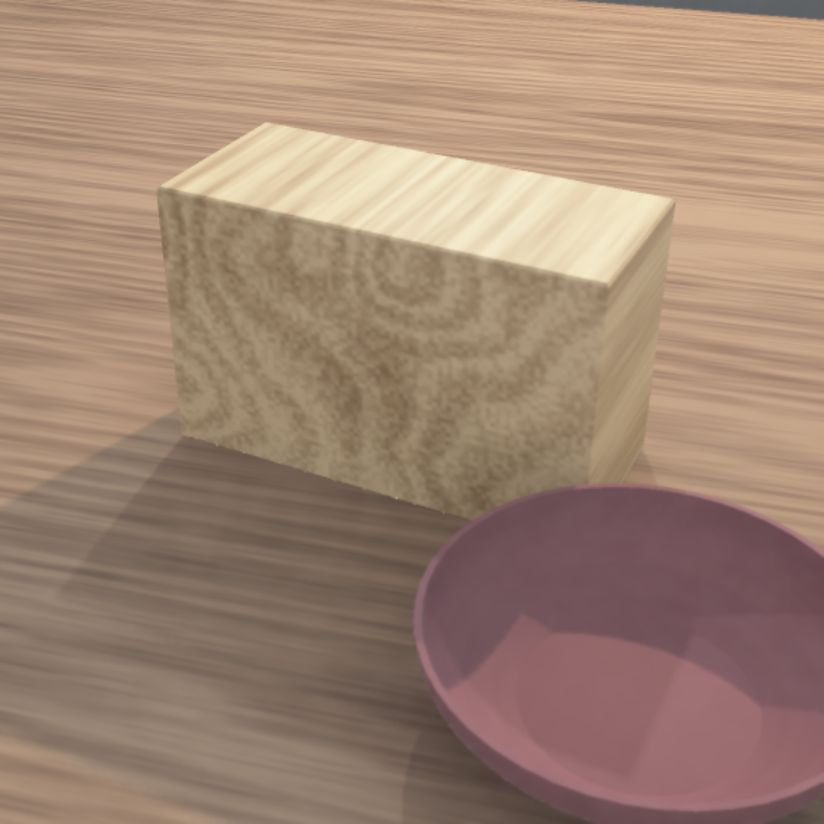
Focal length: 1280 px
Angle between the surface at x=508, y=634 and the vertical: 63°
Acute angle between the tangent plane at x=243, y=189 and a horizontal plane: 0°
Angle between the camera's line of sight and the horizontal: 33°
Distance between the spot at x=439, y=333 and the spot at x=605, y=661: 10.2 centimeters
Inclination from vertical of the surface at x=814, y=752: 54°
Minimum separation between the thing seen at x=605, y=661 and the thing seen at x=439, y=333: 0.7 centimeters
